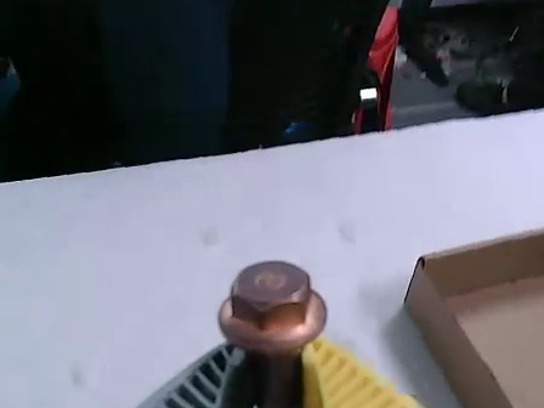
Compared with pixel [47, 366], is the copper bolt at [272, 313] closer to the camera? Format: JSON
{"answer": true}
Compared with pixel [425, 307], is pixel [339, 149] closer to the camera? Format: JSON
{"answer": false}
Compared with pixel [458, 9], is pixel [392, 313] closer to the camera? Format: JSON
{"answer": true}
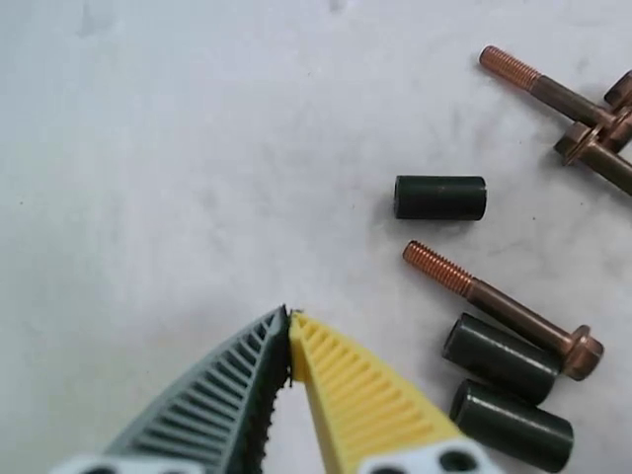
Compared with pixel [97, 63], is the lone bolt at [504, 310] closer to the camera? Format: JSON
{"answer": true}
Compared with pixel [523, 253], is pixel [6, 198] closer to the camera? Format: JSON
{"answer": false}
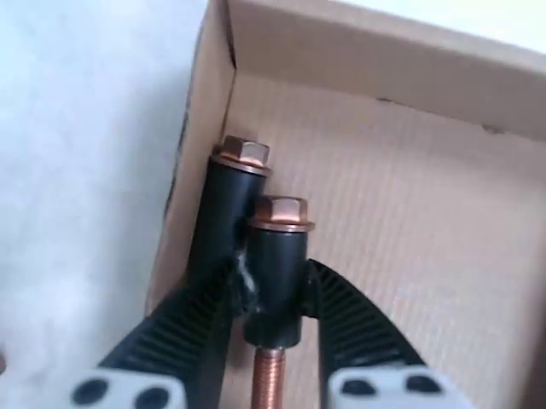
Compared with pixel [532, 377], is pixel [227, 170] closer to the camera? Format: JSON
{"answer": true}
